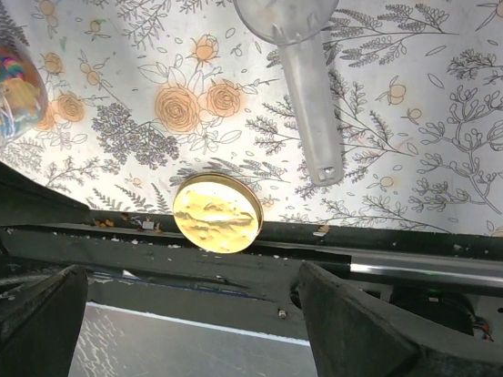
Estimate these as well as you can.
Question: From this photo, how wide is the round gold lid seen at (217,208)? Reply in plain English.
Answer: roughly 8.2 centimeters

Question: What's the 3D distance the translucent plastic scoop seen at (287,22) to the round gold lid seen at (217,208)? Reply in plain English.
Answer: Looks like 16.1 centimeters.

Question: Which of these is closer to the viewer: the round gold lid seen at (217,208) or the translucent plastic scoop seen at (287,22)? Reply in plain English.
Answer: It's the translucent plastic scoop.

